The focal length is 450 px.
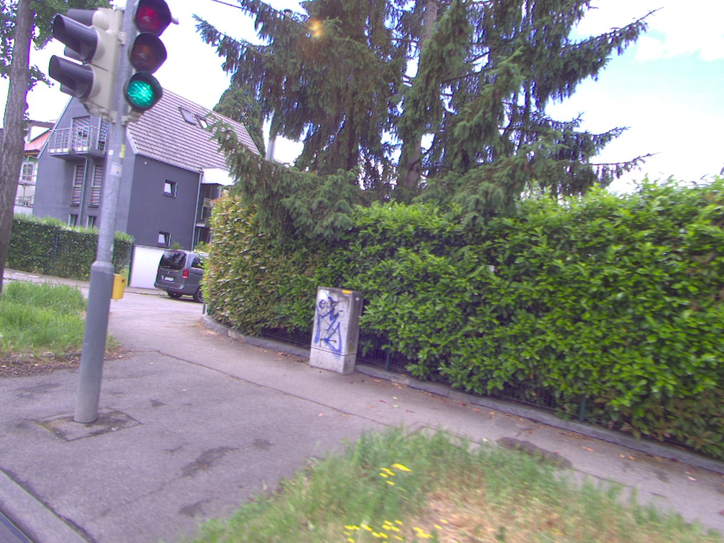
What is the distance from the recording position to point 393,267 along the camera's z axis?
6179mm

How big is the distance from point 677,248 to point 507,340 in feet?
6.38

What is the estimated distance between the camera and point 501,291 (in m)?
5.30

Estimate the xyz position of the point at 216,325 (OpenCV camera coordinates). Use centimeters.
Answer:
(-275, 98, 848)

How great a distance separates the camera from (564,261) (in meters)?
4.99

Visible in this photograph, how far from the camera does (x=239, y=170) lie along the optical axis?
619cm

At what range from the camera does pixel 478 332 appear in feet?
17.9

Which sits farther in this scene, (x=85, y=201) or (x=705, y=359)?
(x=85, y=201)

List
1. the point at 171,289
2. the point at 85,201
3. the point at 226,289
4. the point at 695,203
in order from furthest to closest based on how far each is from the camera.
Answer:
1. the point at 85,201
2. the point at 171,289
3. the point at 226,289
4. the point at 695,203

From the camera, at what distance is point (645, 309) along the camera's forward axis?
4432mm

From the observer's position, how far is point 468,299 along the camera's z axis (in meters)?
5.47

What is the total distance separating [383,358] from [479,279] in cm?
218

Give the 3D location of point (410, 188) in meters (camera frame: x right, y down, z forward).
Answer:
(0.82, -1.35, 7.58)

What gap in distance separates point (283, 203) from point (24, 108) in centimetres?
372

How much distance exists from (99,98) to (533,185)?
14.8ft

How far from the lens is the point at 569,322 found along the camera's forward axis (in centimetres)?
486

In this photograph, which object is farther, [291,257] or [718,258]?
[291,257]

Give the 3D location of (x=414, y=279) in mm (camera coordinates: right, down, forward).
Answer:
(701, 109, 5924)

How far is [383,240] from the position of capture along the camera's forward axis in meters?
6.45

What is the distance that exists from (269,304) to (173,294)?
41.6 feet

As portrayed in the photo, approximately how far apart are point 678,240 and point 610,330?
1.11 metres

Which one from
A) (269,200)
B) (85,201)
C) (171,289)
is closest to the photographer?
(269,200)

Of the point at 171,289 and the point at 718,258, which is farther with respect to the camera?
the point at 171,289
